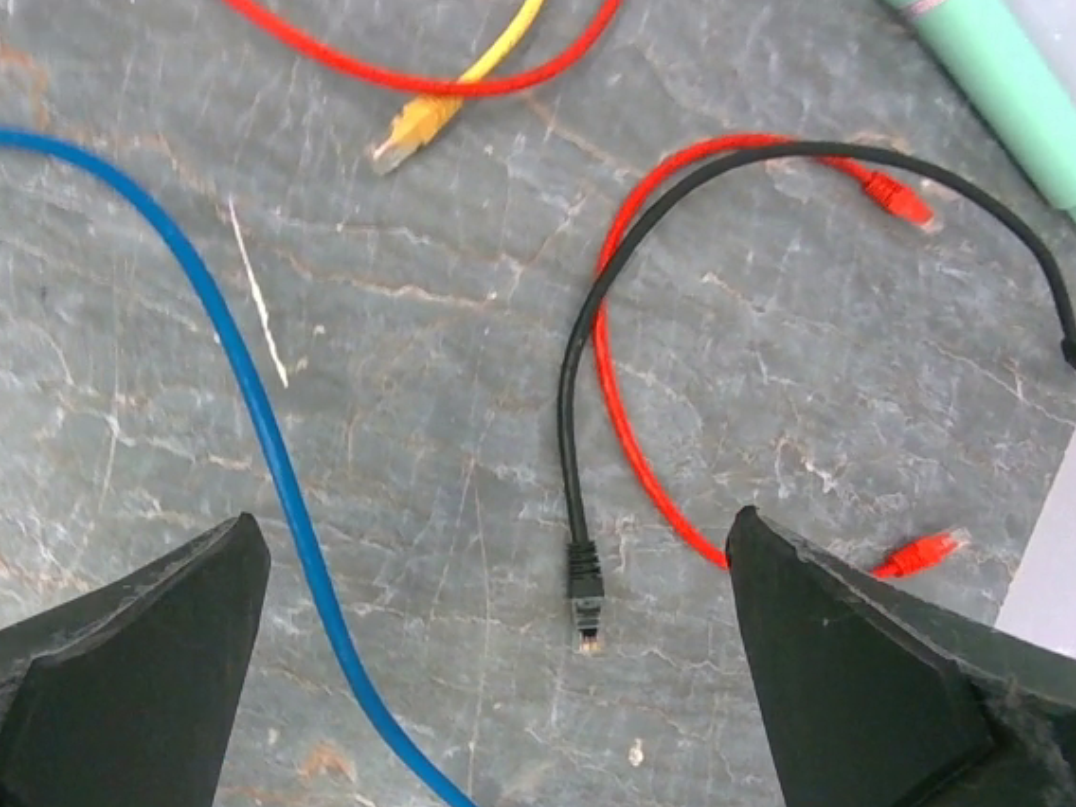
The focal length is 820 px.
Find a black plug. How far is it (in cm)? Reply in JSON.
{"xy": [584, 580], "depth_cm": 31.5}
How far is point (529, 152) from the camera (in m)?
0.332
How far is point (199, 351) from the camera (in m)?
0.283
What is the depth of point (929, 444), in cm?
39.8
